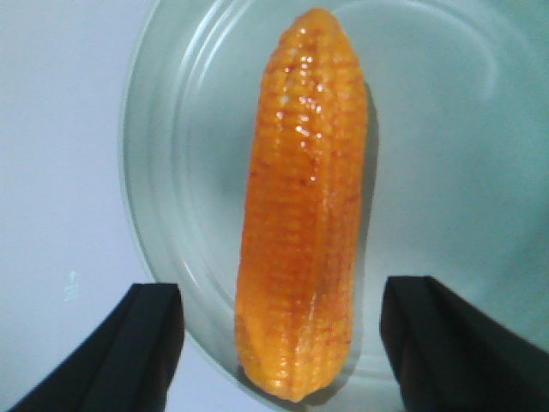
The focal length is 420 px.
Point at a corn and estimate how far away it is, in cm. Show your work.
Pixel: (302, 221)
Edge pixels: (246, 200), (360, 209)
Size in pixels = √((360 − 246)² + (209 − 200)²) = 114 px
Real size ≈ 3.9 cm
Depth = focal length × real size ÷ size in pixels = 420 × 3.9 ÷ 114 = 14.4 cm
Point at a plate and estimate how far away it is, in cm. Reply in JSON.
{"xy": [456, 210], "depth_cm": 15.0}
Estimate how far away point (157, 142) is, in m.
0.191
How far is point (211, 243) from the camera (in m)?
0.192
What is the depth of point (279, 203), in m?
0.137
